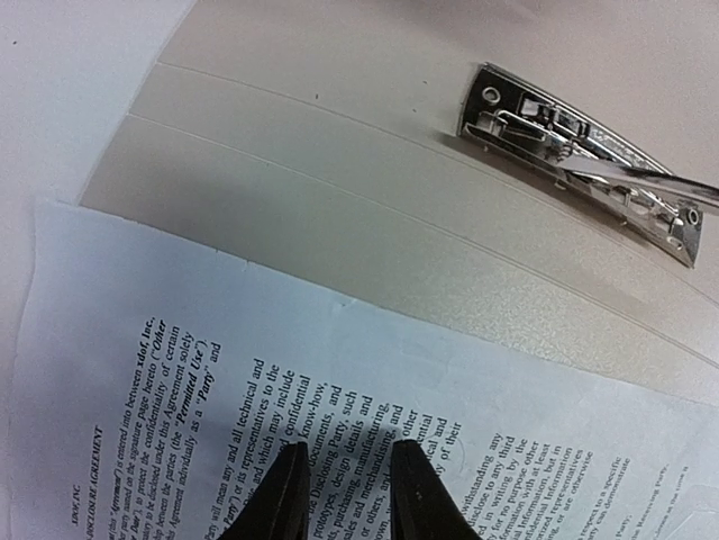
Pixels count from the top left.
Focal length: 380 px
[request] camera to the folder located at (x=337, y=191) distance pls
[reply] 10.2 centimetres
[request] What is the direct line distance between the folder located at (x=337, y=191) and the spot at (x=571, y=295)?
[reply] 7.3 centimetres
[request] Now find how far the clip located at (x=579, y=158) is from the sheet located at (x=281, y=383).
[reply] 10.7 centimetres
